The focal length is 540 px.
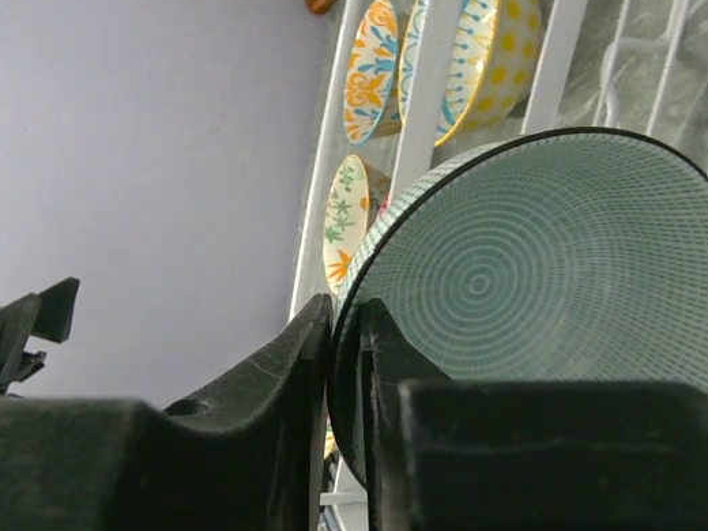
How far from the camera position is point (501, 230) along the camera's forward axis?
0.152m

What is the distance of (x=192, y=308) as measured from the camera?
0.913 meters

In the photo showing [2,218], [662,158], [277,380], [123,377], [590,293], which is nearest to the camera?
[277,380]

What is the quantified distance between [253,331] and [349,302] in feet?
2.787

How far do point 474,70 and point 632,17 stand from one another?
4.74 inches

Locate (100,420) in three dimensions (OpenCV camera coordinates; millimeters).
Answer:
(-16, 10, 34)

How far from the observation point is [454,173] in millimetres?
127

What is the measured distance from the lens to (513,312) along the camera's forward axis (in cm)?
16.6

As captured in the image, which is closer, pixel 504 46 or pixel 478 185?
pixel 478 185

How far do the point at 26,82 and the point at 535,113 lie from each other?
79.9 cm

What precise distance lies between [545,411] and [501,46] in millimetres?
261

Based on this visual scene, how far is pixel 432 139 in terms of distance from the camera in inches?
8.17

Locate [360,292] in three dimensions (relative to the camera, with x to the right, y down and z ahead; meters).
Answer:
(0.002, 0.006, 0.132)

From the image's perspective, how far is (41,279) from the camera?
837mm

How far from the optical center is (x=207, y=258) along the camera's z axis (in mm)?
899

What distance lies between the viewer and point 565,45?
8.32 inches

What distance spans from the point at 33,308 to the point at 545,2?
1.700 feet

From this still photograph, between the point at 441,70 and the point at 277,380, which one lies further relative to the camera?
the point at 441,70

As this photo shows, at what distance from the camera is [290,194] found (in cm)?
91.0

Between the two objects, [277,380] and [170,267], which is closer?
[277,380]

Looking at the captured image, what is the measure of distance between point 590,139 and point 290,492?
0.103m

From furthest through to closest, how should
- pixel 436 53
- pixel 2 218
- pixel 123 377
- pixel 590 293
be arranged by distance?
pixel 123 377, pixel 2 218, pixel 436 53, pixel 590 293

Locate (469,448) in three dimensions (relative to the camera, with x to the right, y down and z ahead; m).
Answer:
(0.007, 0.011, 0.032)
